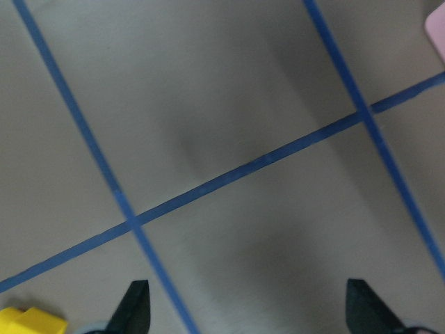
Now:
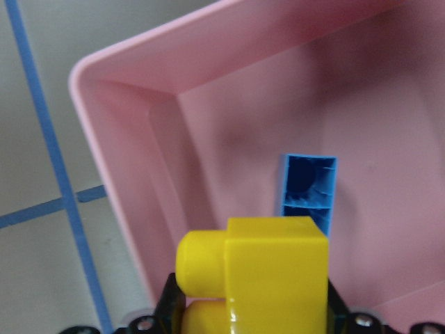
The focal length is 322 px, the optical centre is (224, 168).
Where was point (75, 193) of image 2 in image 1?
[369, 106]
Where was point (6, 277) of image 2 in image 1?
[315, 194]
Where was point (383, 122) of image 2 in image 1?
out of view
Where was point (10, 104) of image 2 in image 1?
[300, 32]
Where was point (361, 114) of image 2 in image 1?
out of view
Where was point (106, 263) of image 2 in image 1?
[408, 164]
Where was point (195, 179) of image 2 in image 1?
out of view
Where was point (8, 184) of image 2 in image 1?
[306, 107]
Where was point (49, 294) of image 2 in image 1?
[358, 203]
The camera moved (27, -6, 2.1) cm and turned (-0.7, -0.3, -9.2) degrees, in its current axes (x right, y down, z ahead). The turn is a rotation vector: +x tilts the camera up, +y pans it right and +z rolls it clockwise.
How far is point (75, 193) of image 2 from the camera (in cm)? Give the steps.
Match in image 1: (369, 106)
Lens distortion: small
Without the rotation = (369, 106) rotated by (0.7, 0.3, 9.2) degrees = (380, 126)
Disparity in x = 380 - 75 = 305 px
Pixels from centre = 380 - 224 = 156 px
Depth = (focal length * move right - pixels from centre * move ahead) / disparity = (322 * 27 - 156 * 2.1) / 305 = (8694 - 327.6) / 305 = 8366.4 / 305 = 27.4 cm
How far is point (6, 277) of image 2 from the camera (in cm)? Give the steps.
Match in image 1: (315, 194)
Lens distortion: small
Without the rotation = (315, 194) rotated by (0.7, 0.3, 9.2) degrees = (312, 204)
Disparity in x = 312 - 6 = 306 px
Pixels from centre = 312 - 224 = 88 px
Depth = (focal length * move right - pixels from centre * move ahead) / disparity = (322 * 27 - 88 * 2.1) / 306 = (8694 - 184.8) / 306 = 8509.2 / 306 = 27.8 cm
